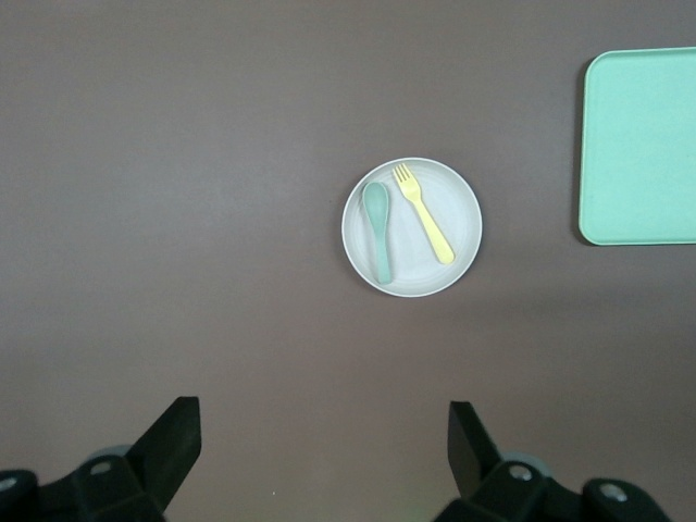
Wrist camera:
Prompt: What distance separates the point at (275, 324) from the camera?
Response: 65.1 cm

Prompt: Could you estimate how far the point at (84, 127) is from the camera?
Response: 63.0 cm

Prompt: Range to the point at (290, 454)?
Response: 67.4 cm

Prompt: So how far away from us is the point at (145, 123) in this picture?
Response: 62.5 cm

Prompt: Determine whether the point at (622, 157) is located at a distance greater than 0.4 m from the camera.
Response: yes

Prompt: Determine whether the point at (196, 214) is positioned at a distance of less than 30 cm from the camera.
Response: no

